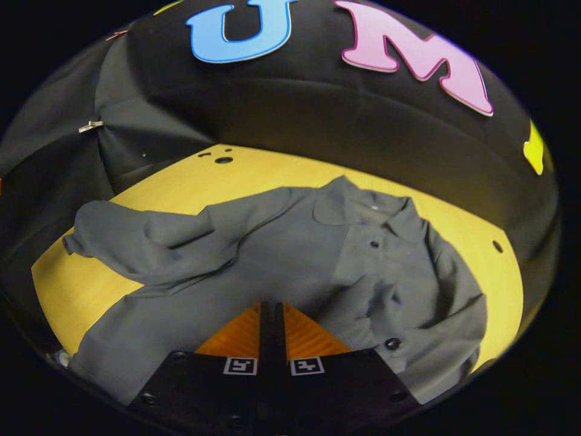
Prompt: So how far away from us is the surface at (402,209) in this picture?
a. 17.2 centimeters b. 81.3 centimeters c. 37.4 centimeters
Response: c. 37.4 centimeters

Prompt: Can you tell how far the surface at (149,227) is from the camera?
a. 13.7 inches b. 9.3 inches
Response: b. 9.3 inches

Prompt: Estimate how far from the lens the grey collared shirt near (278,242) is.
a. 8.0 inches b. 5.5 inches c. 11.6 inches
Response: c. 11.6 inches

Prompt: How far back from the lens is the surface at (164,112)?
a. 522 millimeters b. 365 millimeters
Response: a. 522 millimeters

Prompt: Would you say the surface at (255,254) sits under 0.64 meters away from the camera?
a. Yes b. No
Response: a. Yes

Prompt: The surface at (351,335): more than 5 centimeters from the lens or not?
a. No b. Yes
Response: b. Yes

